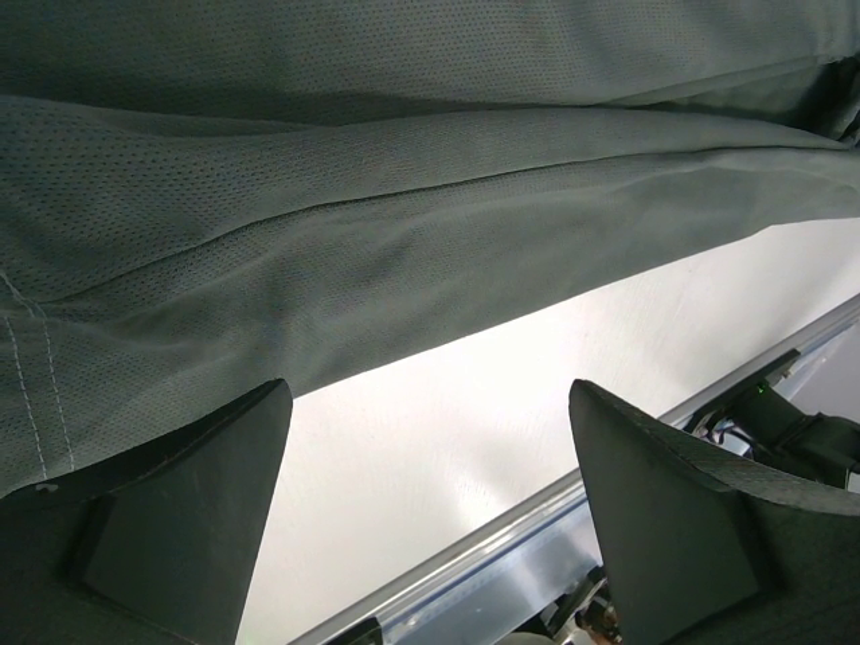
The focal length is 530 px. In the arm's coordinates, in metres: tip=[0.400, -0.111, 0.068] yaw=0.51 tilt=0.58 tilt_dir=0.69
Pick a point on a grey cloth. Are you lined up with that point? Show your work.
Grey cloth: at (207, 242)
Where the gripper would land: (336, 297)
Error right in the picture ≈ -0.035 m
Error up in the picture ≈ 0.046 m
Picture right, in the arm's axes = (cos(yaw), sin(yaw)) = (cos(0.51), sin(0.51)) = (0.873, 0.488)
Picture up, in the arm's axes = (-sin(yaw), cos(yaw)) = (-0.488, 0.873)
Move = error right × picture right + error up × picture up = -0.035 × (0.873, 0.488) + 0.046 × (-0.488, 0.873) = (-0.053, 0.023) m
Target = tip + move = (0.400, -0.111) + (-0.053, 0.023) = (0.347, -0.088) m
Distance to move = √((-0.053)² + 0.023²) = 0.058 m
Lined up (within 0.02 m)? 0.058 ≥ 0.02, so no
